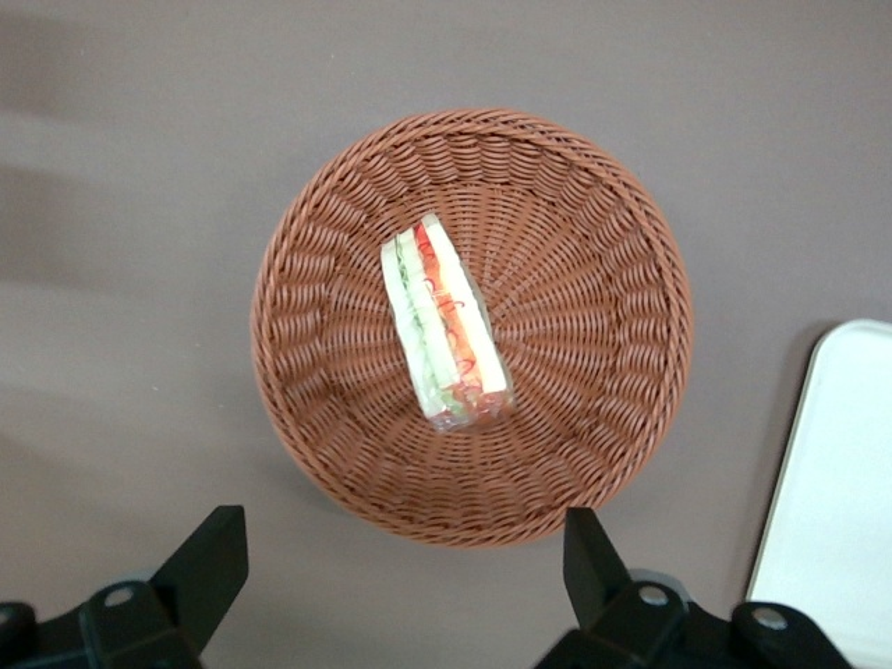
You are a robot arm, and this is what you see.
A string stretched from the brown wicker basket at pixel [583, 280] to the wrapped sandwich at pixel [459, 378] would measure 155mm.
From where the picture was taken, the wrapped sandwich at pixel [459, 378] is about 288mm away.
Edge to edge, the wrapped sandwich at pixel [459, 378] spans 51mm.
